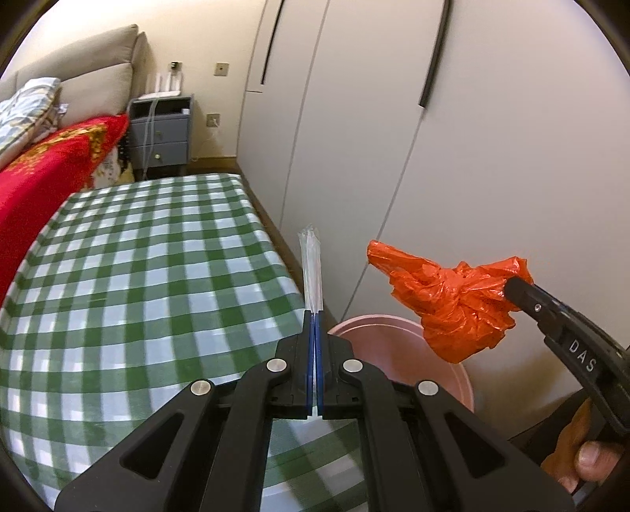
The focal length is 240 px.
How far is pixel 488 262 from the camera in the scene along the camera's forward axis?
0.265m

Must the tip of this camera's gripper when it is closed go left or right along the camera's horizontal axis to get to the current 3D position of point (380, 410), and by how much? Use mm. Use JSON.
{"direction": "right", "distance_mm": 19}

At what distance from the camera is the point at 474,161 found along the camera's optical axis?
0.844 ft

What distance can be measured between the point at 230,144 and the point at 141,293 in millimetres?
1448

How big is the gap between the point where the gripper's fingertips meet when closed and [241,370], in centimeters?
12.8

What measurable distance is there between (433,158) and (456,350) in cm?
28.8

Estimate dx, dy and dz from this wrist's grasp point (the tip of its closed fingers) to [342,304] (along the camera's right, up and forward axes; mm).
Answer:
(70, -85, 463)

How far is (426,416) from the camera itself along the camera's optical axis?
0.170 feet

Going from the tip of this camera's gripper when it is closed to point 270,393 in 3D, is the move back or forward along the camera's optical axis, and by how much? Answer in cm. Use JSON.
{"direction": "back", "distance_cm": 6.4}

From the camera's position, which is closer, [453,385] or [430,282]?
[430,282]

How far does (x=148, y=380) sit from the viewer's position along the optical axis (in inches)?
6.58

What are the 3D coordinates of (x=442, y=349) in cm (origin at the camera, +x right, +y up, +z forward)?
(9.3, -6.7, 14.9)

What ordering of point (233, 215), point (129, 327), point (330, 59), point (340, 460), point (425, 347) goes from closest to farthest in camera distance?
point (340, 460) → point (129, 327) → point (425, 347) → point (233, 215) → point (330, 59)

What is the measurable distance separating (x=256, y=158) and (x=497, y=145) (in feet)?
3.392

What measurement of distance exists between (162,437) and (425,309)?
172mm

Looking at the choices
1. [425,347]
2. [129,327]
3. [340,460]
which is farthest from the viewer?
[425,347]

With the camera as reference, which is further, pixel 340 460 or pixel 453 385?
pixel 453 385

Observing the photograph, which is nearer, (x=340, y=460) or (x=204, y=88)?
(x=340, y=460)

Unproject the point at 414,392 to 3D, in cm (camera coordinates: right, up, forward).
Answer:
(3.2, -4.3, 6.3)

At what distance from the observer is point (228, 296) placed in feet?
0.911

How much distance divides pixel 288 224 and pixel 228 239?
46.7cm

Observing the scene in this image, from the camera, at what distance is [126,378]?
6.25 inches

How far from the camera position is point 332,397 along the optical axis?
67mm

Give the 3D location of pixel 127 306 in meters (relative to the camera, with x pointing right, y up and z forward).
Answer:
(-0.223, -0.060, 0.221)

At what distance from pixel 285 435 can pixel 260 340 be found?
104 millimetres

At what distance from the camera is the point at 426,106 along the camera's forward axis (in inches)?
11.70

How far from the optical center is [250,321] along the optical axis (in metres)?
0.257
